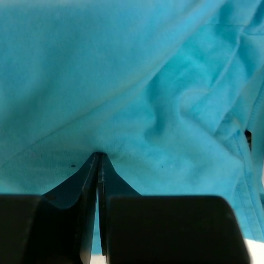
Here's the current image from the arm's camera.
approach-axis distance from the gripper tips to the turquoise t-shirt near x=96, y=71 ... 0.021 meters.
